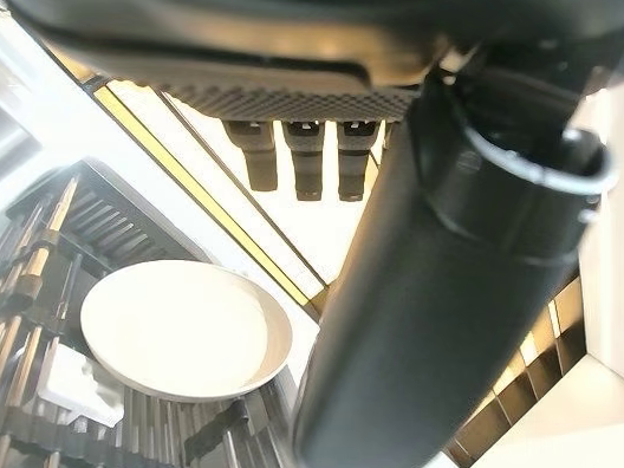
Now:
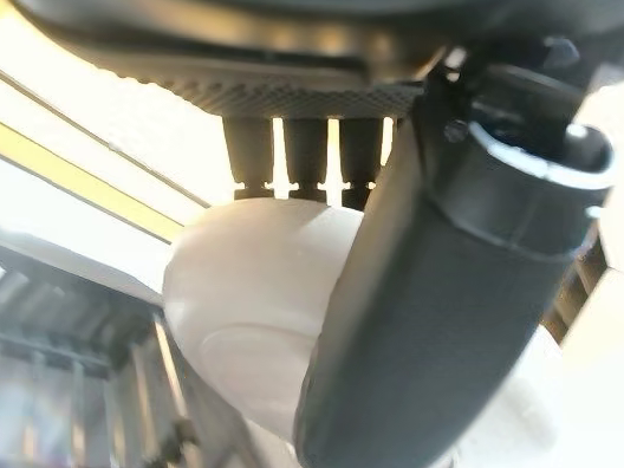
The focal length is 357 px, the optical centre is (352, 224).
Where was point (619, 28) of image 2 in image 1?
on the gripper
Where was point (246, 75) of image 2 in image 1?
on the gripper
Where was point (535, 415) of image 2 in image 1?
hidden
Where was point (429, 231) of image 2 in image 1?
on the gripper
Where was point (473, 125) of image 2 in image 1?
on the gripper
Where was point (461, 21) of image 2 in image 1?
on the gripper
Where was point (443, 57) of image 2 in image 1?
on the gripper
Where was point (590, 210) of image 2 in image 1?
on the gripper
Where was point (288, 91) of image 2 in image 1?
on the gripper
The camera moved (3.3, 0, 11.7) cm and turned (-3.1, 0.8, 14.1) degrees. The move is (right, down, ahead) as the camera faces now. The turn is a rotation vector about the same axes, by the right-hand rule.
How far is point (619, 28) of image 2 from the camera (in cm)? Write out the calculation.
Match in image 1: it moves with the camera, so can't triangulate
Depth ≈ 5.1 cm
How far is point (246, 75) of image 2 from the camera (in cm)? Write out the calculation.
Match in image 1: it moves with the camera, so can't triangulate
Depth ≈ 5.5 cm
